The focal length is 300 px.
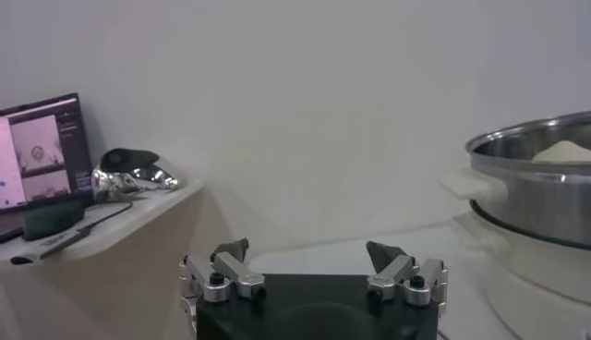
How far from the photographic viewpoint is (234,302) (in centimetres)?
14.6

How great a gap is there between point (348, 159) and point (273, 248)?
268 mm

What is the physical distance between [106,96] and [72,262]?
43.3 centimetres

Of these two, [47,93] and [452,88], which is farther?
[47,93]

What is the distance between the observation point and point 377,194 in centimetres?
66.2

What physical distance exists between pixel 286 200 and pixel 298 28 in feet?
1.191

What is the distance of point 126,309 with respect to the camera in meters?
0.776

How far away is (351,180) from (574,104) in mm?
454

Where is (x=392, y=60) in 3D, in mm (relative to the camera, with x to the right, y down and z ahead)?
(193, -223, 610)

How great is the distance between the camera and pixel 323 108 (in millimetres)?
641

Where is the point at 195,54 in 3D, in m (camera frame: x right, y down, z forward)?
(-0.218, -0.249, 0.647)

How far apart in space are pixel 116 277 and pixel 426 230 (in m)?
0.756

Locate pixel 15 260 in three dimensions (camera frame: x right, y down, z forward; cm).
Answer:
(-32.6, 10.2, 34.8)

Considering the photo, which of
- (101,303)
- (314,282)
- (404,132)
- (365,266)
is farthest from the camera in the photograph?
(101,303)

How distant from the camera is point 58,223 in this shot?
472mm

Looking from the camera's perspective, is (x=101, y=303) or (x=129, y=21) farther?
(x=101, y=303)

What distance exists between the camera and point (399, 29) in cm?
60.0

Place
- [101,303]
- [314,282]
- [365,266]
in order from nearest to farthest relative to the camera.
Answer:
[314,282], [365,266], [101,303]

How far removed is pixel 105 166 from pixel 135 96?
170mm

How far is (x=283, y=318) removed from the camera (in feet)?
0.436

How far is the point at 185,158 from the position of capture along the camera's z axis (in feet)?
2.262

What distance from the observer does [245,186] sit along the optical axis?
2.257 feet
